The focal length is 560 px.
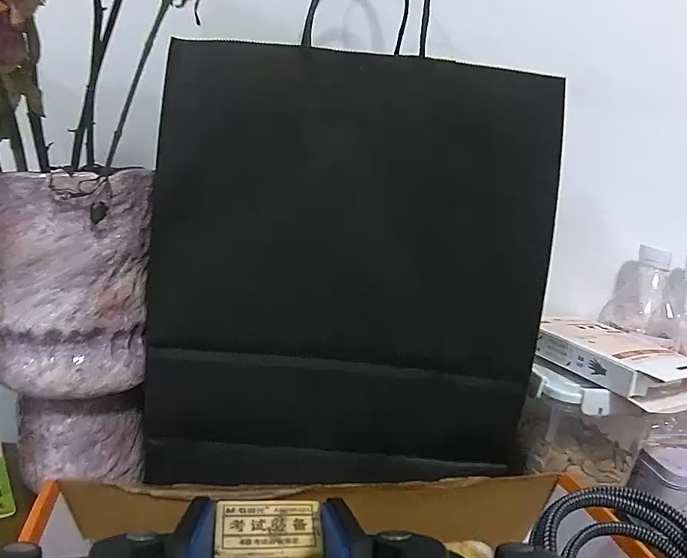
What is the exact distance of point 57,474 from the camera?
0.34 meters

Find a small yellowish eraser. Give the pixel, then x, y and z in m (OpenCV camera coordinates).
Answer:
(269, 535), at (-0.018, 0.063, 0.129)

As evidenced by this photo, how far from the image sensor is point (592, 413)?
0.36 metres

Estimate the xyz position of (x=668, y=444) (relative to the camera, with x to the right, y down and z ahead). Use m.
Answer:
(0.298, 0.133, 0.431)

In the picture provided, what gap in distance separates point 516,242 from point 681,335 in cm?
25.5

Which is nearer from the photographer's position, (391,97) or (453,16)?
(391,97)

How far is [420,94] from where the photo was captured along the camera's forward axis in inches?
13.15

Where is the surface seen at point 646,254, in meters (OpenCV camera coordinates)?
(0.274, -0.032, 0.457)

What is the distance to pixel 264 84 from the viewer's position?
331 mm

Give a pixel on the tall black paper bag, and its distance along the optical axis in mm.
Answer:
[349,264], 349 mm

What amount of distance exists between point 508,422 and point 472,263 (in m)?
0.11

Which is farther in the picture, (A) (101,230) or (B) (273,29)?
(B) (273,29)

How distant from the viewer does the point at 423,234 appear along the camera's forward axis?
346 millimetres

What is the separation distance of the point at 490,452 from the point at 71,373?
28.4 centimetres

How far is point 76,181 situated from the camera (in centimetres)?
30.6

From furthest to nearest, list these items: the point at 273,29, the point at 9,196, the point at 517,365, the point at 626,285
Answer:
the point at 626,285 → the point at 273,29 → the point at 517,365 → the point at 9,196

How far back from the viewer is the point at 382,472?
1.198 ft

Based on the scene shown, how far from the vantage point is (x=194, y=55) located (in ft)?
1.06
